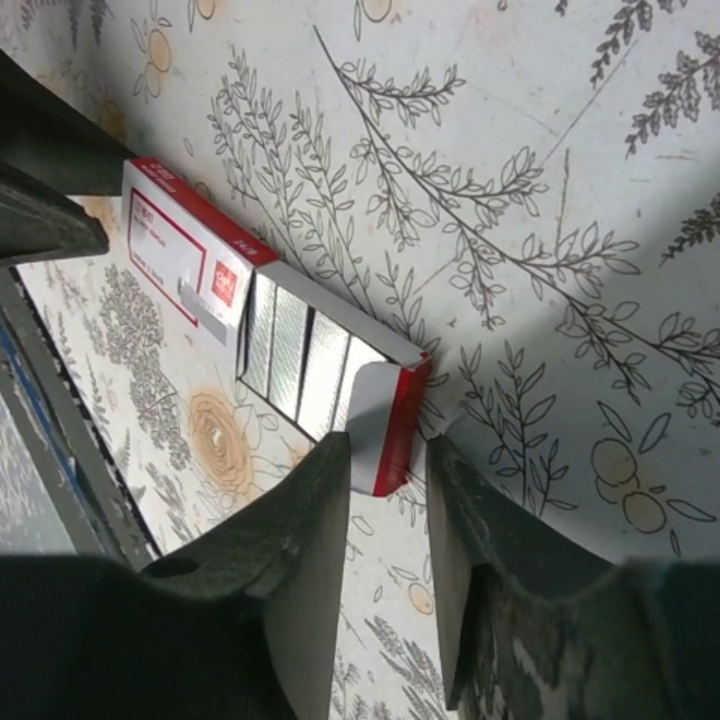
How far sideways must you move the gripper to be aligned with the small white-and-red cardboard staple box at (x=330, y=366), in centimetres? 1.4 centimetres left
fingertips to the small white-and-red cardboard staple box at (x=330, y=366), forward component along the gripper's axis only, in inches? 0.7 inches
